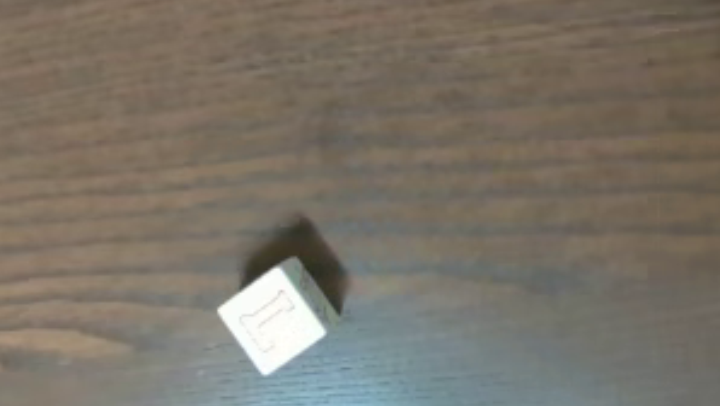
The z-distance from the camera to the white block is 282 millimetres.
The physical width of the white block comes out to 33 millimetres.
